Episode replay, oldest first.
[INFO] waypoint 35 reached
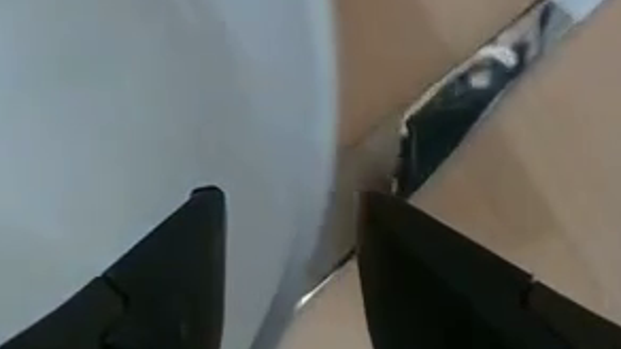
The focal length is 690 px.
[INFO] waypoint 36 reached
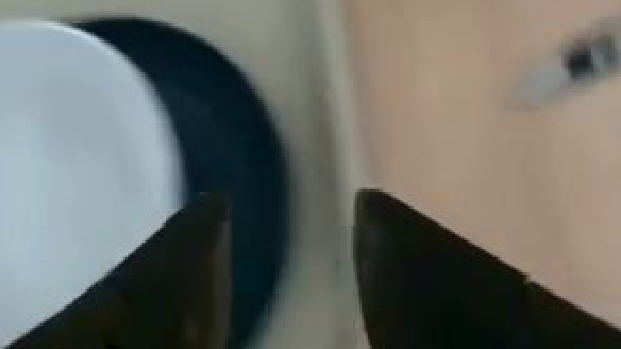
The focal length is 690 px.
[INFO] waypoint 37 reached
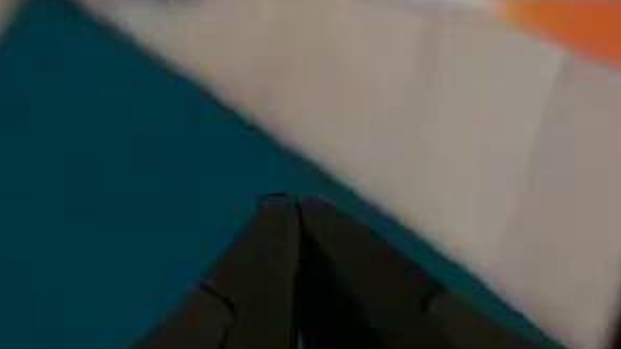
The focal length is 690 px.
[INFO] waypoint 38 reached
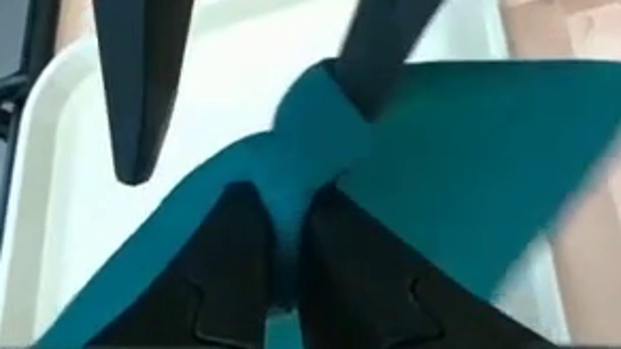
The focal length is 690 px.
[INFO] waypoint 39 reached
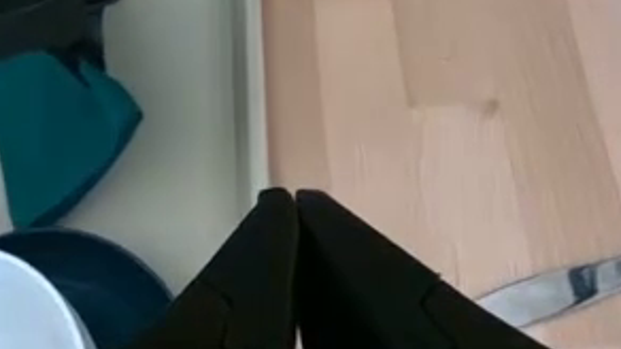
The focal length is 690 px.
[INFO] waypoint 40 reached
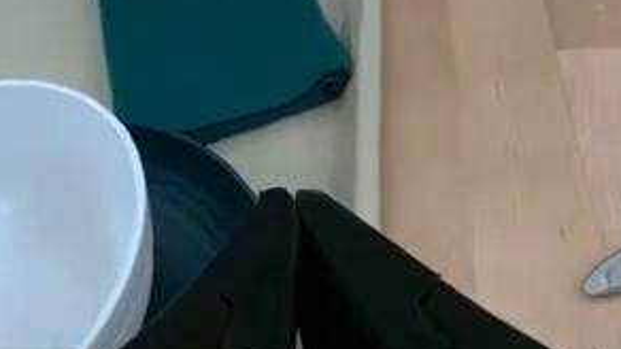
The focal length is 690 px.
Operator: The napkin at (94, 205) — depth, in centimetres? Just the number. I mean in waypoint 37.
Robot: 20.6
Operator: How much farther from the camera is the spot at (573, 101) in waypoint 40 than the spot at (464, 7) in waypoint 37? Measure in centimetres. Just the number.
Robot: 10.5
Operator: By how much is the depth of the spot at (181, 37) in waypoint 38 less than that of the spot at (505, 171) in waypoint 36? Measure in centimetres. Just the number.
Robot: 18.6
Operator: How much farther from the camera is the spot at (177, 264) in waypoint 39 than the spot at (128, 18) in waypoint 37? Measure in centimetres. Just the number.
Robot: 17.6
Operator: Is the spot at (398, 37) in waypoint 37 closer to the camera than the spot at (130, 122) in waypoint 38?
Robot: No.
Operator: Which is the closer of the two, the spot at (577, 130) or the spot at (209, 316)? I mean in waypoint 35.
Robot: spot at (209, 316)
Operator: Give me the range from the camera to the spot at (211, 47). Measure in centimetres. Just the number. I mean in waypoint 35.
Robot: 15.5
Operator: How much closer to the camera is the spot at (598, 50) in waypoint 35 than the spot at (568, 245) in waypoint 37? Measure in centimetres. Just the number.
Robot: 9.3
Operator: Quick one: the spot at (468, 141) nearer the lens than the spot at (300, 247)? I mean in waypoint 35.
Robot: No.
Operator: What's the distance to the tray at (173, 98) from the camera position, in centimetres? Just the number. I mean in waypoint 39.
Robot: 41.5
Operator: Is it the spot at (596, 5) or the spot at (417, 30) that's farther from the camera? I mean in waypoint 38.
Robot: spot at (596, 5)
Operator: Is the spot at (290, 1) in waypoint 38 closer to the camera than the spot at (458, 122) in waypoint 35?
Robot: No.
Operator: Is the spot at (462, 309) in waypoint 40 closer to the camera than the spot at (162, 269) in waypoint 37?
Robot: Yes.
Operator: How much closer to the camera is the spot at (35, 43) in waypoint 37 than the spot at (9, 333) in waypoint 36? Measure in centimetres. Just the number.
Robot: 8.0
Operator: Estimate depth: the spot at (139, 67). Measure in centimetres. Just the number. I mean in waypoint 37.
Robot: 20.3
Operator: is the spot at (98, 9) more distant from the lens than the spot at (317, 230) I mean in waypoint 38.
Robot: Yes.
